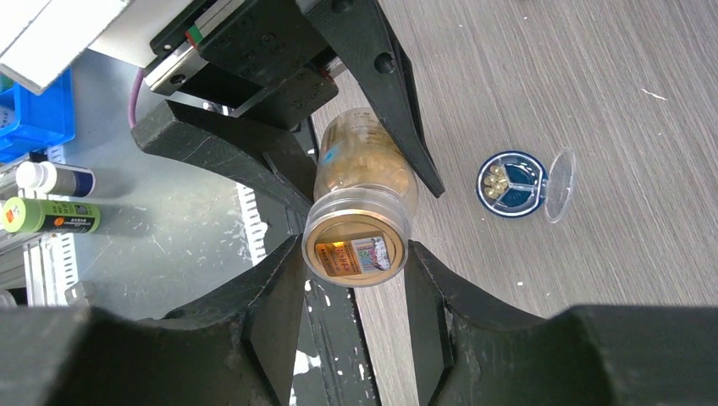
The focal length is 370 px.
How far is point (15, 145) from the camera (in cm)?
61.4
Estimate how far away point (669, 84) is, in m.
0.373
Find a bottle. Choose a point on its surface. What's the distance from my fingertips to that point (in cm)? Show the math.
Where the fingertips would meet: pixel (353, 245), depth ≈ 14.9 cm
Bottle: pixel (58, 179), depth ≈ 55.7 cm
Forward = object depth - fingertip depth = 55.7 - 14.9 = 40.8 cm
Right of the fingertips ≈ -46.2 cm
Down from the fingertips ≈ -5.5 cm
Distance = √(forward² + right² + down²) = √(40.8² + (-46.2)² + (-5.5)²) = 61.9 cm
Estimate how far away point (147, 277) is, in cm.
55.8
